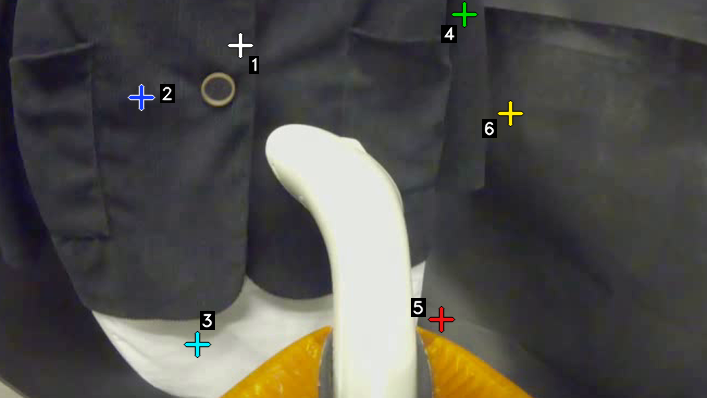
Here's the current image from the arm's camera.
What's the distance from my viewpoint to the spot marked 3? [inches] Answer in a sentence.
The scene depth at the spot marked 3 is 10.5 inches.
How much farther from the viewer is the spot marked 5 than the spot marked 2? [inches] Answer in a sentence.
Along the optical axis, the spot marked 5 is offset behind the spot marked 2 by 24.1 inches.
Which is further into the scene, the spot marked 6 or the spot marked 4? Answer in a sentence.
Checking the spot marked 6 against the spot marked 4, the farther from the camera turns out to be the spot marked 6.
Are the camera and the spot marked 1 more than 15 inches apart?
No.
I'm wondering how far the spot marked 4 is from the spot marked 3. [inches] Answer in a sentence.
A straight line from the spot marked 3 to the spot marked 4 would be 16.0 inches long.
